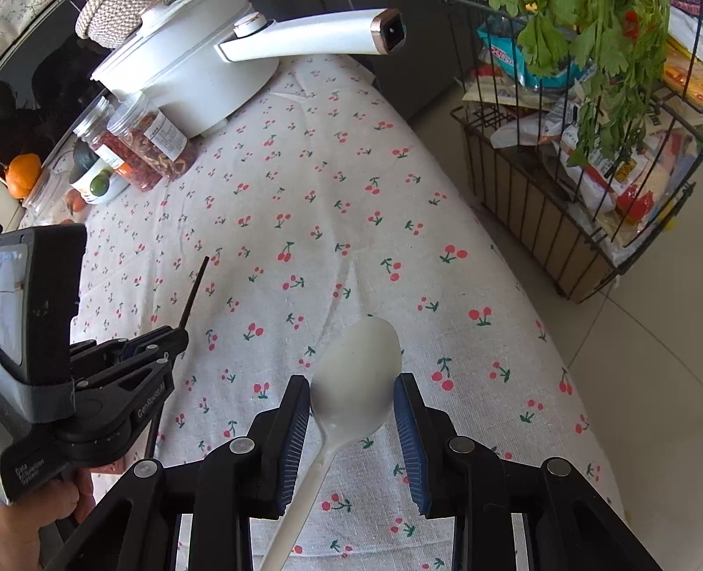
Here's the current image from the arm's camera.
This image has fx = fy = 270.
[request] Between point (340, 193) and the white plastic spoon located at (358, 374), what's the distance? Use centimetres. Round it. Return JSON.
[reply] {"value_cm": 18}
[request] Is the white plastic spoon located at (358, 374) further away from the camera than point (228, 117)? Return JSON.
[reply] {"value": false}
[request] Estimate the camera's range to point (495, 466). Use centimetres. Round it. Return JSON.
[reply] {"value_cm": 7}
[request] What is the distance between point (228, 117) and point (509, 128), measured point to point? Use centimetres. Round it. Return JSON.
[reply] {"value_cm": 36}
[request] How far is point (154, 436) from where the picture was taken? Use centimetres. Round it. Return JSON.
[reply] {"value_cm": 22}
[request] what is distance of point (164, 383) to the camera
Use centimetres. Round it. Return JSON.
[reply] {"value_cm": 15}
